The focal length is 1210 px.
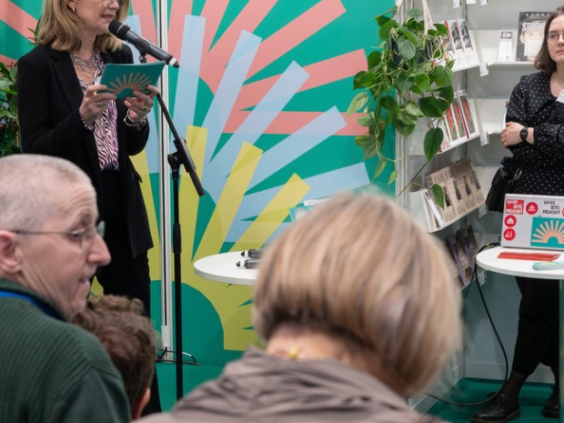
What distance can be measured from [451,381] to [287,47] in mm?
1816

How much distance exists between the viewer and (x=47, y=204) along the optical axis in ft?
6.84

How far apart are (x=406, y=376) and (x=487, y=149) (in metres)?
4.68

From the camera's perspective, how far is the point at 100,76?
4.33 m

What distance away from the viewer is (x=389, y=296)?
1383 mm

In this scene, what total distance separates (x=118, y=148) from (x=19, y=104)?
15.4 inches

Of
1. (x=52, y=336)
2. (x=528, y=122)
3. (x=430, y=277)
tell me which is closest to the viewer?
(x=430, y=277)

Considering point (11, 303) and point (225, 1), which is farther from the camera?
point (225, 1)

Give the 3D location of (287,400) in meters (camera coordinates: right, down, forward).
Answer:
(0.01, 0.21, 1.34)

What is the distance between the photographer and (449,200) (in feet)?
17.6

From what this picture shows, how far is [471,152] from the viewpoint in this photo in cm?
602

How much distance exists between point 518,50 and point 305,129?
1152 millimetres

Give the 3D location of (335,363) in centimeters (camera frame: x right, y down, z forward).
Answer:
(6, 17, 137)

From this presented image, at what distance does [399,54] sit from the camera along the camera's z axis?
192 inches

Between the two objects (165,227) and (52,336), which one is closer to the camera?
(52,336)

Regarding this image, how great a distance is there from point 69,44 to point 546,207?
2.06 metres

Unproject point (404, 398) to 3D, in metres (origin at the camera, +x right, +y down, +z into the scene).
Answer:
(0.14, 0.22, 1.43)

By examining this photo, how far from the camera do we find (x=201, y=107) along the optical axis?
5693mm

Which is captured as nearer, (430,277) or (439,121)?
(430,277)

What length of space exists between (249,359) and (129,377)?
2.92ft

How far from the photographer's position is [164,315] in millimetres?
6037

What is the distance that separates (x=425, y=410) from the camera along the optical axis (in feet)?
18.2

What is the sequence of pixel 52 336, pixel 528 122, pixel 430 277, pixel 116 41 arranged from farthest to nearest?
1. pixel 528 122
2. pixel 116 41
3. pixel 52 336
4. pixel 430 277
